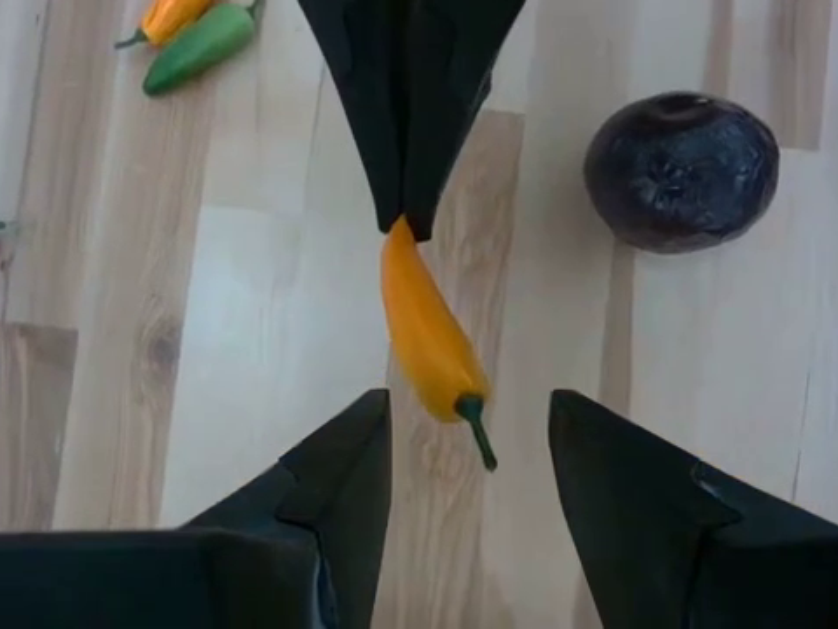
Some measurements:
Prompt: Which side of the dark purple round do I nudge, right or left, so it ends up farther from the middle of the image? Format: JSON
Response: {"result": "left"}

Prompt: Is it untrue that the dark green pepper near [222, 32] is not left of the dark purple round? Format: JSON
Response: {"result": "yes"}

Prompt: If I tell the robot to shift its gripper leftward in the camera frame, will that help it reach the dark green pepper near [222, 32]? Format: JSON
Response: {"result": "yes"}

